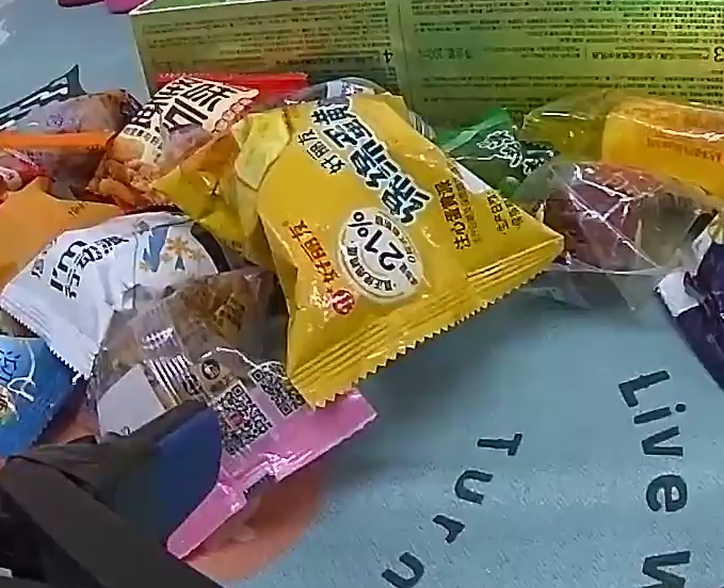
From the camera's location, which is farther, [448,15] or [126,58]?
[126,58]

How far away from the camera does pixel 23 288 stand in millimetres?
265

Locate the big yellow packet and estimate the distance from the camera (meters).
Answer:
(379, 245), 0.197 meters

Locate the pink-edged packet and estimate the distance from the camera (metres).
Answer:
(251,426), 0.193 metres

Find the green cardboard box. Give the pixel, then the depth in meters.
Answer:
(453, 32), 0.304 meters

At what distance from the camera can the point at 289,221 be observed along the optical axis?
197mm

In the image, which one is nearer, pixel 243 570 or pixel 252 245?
pixel 243 570

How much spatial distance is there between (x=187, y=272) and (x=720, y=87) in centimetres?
21.0

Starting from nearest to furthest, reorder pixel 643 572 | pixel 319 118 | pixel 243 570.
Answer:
pixel 643 572 → pixel 243 570 → pixel 319 118

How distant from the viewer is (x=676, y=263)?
22.5 centimetres

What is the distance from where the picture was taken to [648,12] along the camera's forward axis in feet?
0.89

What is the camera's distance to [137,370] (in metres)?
0.20

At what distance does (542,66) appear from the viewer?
30.1 cm

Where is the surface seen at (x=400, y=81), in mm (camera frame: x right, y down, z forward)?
(15, -89, 327)

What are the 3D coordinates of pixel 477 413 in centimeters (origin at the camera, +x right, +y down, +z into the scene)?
(3.2, 3.4, 22.0)

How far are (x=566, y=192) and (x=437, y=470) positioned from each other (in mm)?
94

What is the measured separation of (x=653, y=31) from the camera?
0.907 feet

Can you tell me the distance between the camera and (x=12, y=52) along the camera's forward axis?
634 mm

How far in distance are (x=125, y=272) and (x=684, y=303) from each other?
17.1 cm

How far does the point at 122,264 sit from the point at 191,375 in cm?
6.3
